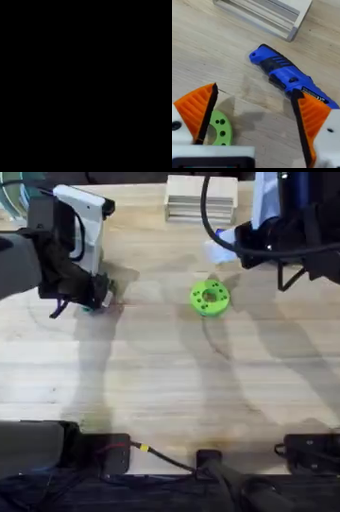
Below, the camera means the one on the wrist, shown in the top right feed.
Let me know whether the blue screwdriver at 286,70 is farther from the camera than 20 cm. yes
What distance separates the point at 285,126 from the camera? about 31.4 cm
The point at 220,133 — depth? about 28.4 cm
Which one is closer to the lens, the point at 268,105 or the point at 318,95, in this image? the point at 318,95
